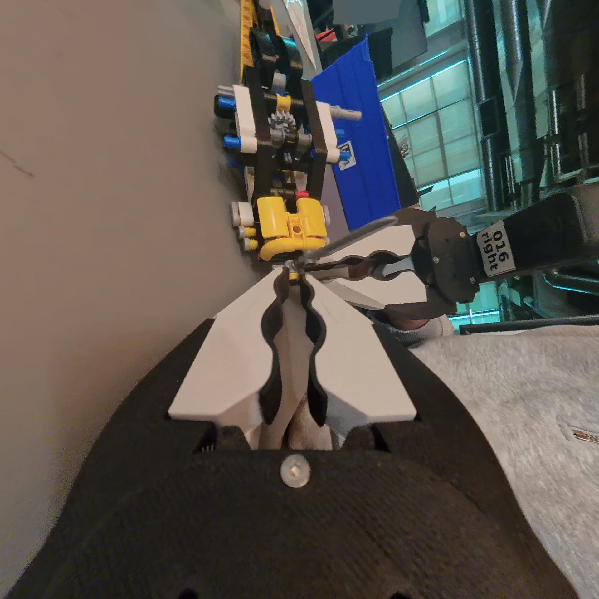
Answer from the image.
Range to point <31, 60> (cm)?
7.6
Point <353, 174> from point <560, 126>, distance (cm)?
475.2
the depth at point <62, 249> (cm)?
7.5
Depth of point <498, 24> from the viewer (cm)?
392.5
